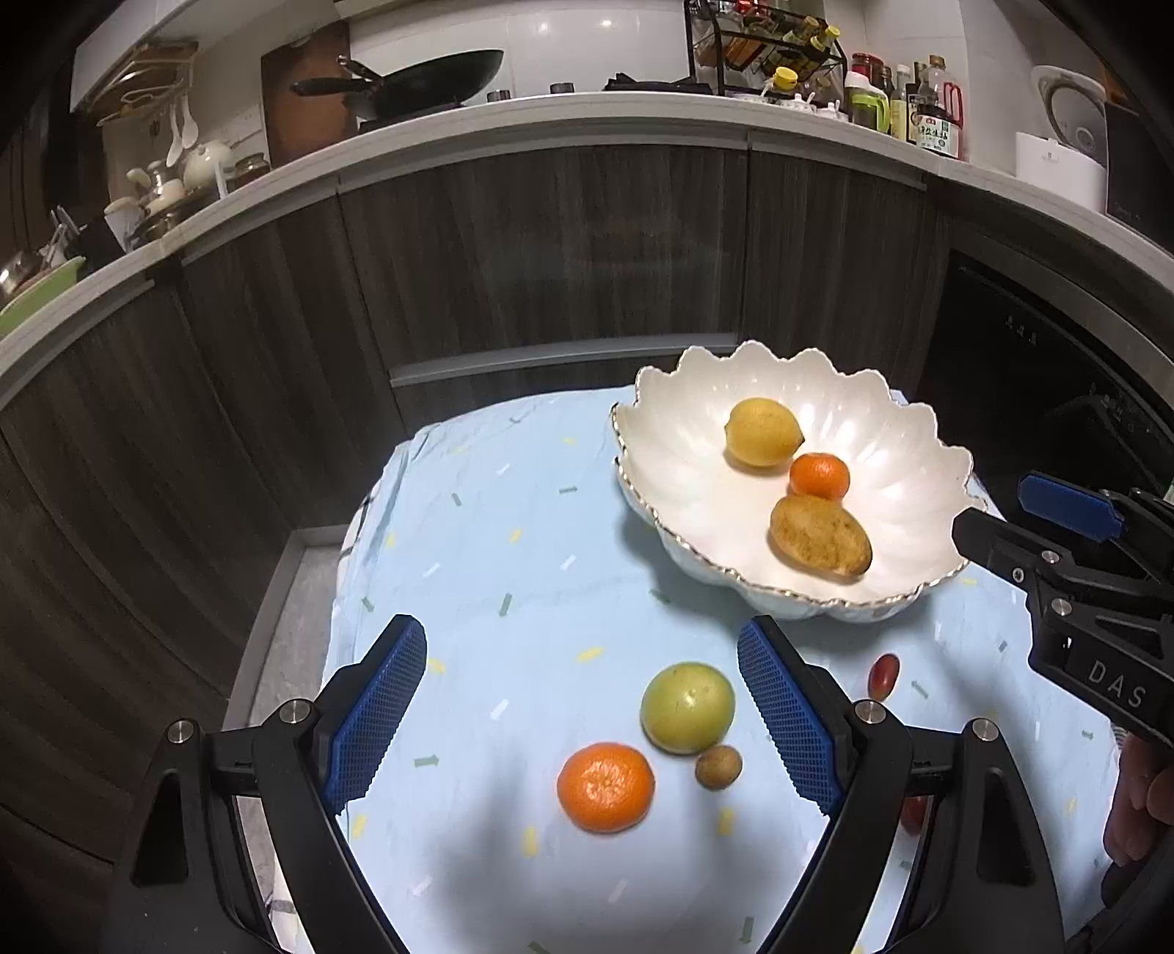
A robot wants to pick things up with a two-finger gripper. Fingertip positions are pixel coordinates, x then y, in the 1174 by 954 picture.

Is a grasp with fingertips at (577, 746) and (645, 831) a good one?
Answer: Yes

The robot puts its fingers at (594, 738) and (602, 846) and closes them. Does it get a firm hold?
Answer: Yes

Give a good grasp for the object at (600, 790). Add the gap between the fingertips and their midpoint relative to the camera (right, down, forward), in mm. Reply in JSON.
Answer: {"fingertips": [[536, 790], [674, 787]], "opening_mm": 67, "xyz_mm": [12, 142, 185]}

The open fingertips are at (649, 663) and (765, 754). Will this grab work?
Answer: Yes

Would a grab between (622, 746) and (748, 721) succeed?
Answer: No

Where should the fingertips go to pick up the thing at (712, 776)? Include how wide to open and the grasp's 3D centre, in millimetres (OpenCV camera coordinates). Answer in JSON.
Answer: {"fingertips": [[610, 715], [755, 722]], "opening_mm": 77, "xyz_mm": [54, 115, 208]}

